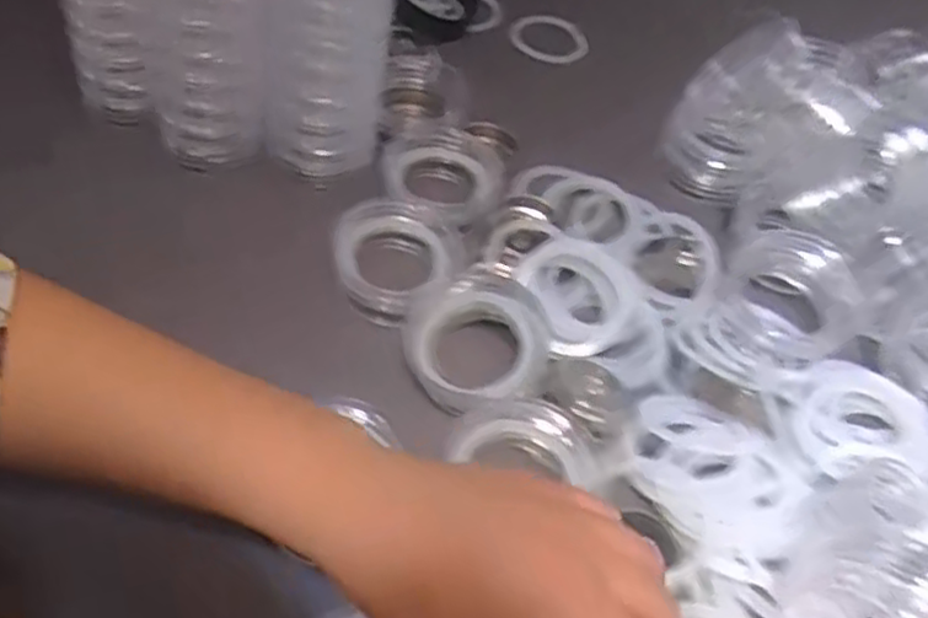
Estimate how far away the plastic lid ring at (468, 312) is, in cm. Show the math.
Endpoints: (402, 346), (549, 346)
True size: about 7.2 cm
Size in the image = 549 - 402 = 147 px
Focal length: about 840 px
Distance = focal length * true size / size in the image = 840 * 7.2 / 147 = 41.1 cm
